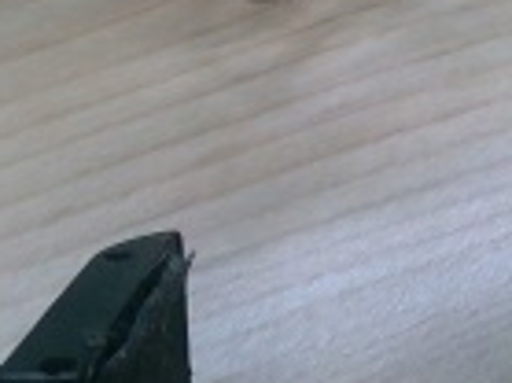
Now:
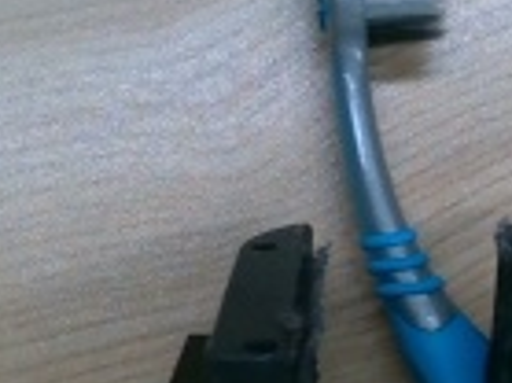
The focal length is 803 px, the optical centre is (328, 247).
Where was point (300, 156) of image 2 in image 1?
out of view
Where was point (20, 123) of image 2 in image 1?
out of view
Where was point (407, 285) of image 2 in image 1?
out of view
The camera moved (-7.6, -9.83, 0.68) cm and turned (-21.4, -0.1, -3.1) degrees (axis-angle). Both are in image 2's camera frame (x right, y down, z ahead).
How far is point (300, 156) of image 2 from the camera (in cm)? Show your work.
In image 1: out of view, so can't triangulate
Estimated depth: about 11.6 cm
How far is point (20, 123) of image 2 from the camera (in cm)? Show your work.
In image 1: out of view, so can't triangulate
Estimated depth: about 11.5 cm
